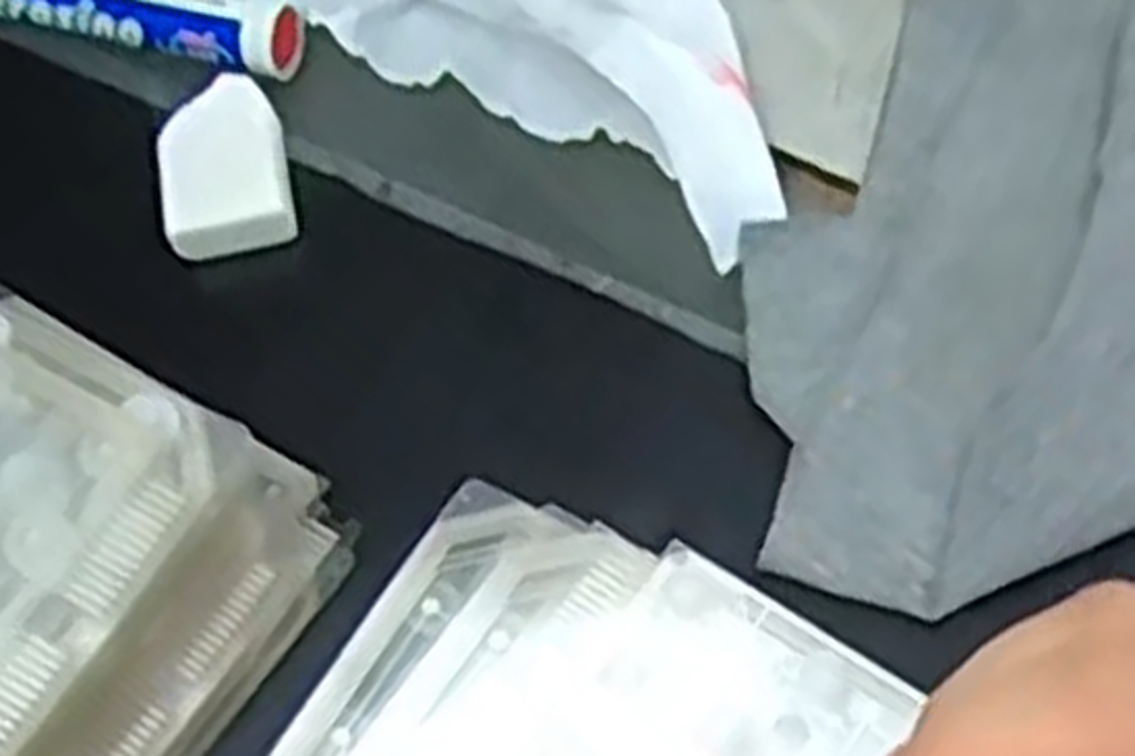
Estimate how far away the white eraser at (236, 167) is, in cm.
34.4
